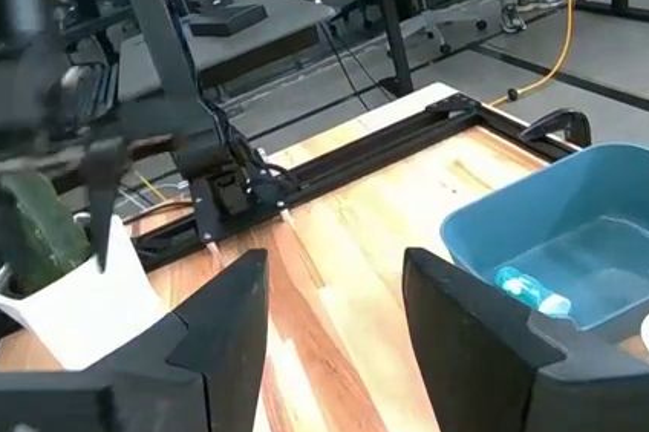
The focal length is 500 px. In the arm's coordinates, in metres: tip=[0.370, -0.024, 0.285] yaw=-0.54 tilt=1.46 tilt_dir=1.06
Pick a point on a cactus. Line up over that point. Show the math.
Cactus: at (52, 233)
Spot straight below the gripper: below the image
Offset right in the image ≈ -0.295 m
Offset up in the image ≈ 0.313 m
Image right, in the arm's axes = (cos(yaw), sin(yaw)) = (cos(-0.54), sin(-0.54)) = (0.858, -0.514)
Image up, in the arm's axes = (-sin(yaw), cos(yaw)) = (0.514, 0.858)
Move = offset right × image right + offset up × image up = -0.295 × (0.858, -0.514) + 0.313 × (0.514, 0.858) = (-0.092, 0.420) m
Target = tip + move = (0.370, -0.024) + (-0.092, 0.420) = (0.278, 0.396) m
Distance to move = √((-0.092)² + 0.420²) = 0.430 m
Lined up already (within 0.02 m)? 0.430 ≥ 0.02, so no
